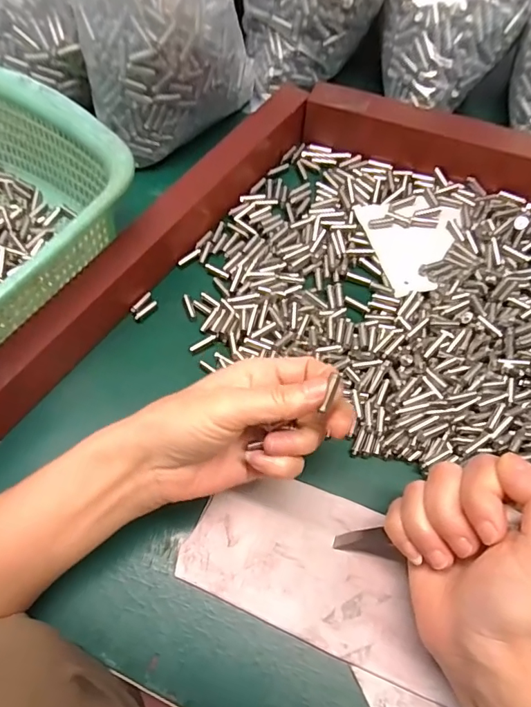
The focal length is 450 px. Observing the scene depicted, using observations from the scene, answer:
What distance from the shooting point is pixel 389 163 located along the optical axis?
17.42 inches

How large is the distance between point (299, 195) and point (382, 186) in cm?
6.7

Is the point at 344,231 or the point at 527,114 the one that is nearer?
the point at 344,231

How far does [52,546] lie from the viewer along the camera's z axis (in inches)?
8.26

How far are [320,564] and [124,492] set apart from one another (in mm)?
126

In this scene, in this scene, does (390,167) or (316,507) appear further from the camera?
(390,167)

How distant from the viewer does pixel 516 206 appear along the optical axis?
16.04 inches

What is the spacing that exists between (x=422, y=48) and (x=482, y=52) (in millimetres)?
47

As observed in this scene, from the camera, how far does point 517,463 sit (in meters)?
0.207

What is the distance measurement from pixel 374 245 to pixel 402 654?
0.289m

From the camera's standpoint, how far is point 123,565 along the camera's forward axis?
0.816 ft

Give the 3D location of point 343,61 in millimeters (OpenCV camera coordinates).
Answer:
(63, -244, 476)

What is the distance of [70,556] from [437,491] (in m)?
0.195

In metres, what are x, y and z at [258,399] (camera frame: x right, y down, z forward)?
(-0.005, 0.025, 0.218)

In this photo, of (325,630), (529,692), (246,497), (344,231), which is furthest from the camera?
(344,231)

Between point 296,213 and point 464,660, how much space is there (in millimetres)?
335

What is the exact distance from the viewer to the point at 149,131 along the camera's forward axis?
1.346 ft

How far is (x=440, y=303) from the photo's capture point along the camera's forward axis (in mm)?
359

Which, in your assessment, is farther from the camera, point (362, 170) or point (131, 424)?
point (362, 170)

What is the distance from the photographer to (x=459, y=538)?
8.29 inches

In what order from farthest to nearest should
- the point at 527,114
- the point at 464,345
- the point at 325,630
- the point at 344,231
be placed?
1. the point at 527,114
2. the point at 344,231
3. the point at 464,345
4. the point at 325,630

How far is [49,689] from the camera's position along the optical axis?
154mm

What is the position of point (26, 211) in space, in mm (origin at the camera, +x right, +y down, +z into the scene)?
(-196, -107, 383)
